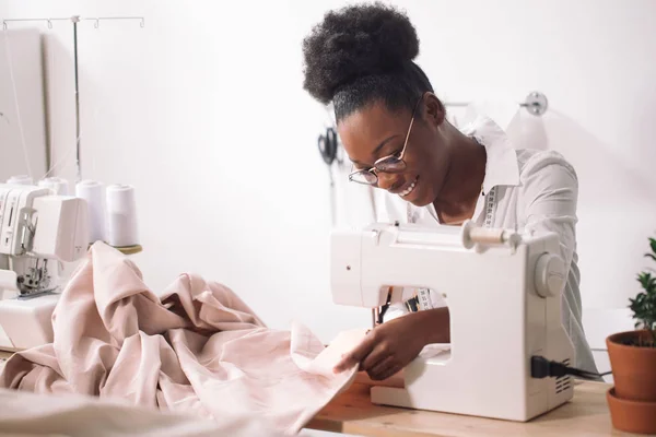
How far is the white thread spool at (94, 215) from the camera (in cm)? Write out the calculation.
Edge pixels: (88, 180), (92, 242)
Actual span across the view: about 21.6 cm
Span in pixels = sqrt((92 - 88)^2 + (242 - 180)^2) = 62 px
Focal length: about 1010 px
Distance from the camera = focal length * actual span / span in pixels = 1010 * 21.6 / 62 = 351.9 cm
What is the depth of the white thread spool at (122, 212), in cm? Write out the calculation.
Edge pixels: (117, 184), (123, 247)
Actual span across the view: about 22.0 cm
Span in pixels = sqrt((123 - 117)^2 + (247 - 184)^2) = 63 px
Distance from the camera = focal length * actual span / span in pixels = 1010 * 22.0 / 63 = 352.7 cm
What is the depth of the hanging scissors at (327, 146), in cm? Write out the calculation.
Edge pixels: (327, 127), (331, 165)
Actual span across the view: about 16.4 cm
Span in pixels = sqrt((331 - 327)^2 + (165 - 127)^2) = 38 px
Distance from the camera = focal length * actual span / span in pixels = 1010 * 16.4 / 38 = 435.9 cm
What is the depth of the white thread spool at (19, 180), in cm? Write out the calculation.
Edge pixels: (6, 179), (33, 179)
Actual span across the view: about 9.8 cm
Span in pixels = 33 - 6 = 27 px
Distance from the camera = focal length * actual span / span in pixels = 1010 * 9.8 / 27 = 366.6 cm
